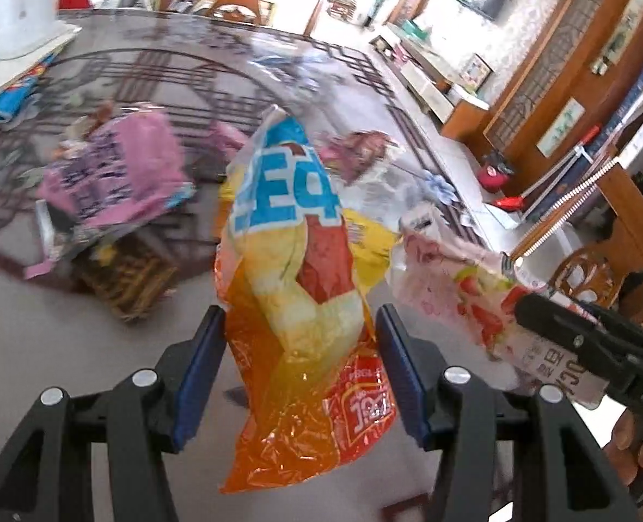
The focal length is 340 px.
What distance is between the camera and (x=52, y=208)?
14.6 cm

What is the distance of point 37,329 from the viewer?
0.537ft

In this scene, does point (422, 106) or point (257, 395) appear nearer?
point (257, 395)

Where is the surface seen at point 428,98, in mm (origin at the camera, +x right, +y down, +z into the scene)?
(957, -1399, 2585)

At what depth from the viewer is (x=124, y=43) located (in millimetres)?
395

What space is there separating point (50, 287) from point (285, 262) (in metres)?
0.207

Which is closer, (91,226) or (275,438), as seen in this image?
(275,438)

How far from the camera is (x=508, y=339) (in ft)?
0.525

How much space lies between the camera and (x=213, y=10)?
591 millimetres

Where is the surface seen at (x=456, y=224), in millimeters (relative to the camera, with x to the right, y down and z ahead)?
(174, -44, 405)

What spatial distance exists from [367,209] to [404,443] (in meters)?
0.235

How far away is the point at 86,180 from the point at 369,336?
0.549 feet

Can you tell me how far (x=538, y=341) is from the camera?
146mm

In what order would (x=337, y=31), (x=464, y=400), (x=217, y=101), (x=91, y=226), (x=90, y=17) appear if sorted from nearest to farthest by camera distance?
(x=464, y=400) < (x=91, y=226) < (x=217, y=101) < (x=90, y=17) < (x=337, y=31)

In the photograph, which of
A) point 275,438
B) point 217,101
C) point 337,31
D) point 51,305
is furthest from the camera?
point 337,31

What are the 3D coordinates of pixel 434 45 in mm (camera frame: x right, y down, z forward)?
(1272, -2279, 2935)

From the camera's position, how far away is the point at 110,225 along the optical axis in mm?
158

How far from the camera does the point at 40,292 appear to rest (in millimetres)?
177

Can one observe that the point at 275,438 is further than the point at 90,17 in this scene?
No

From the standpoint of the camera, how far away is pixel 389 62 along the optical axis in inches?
123.81

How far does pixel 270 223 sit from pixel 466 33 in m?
3.566

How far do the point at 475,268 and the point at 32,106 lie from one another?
18.64 inches

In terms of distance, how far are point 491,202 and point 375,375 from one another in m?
2.297
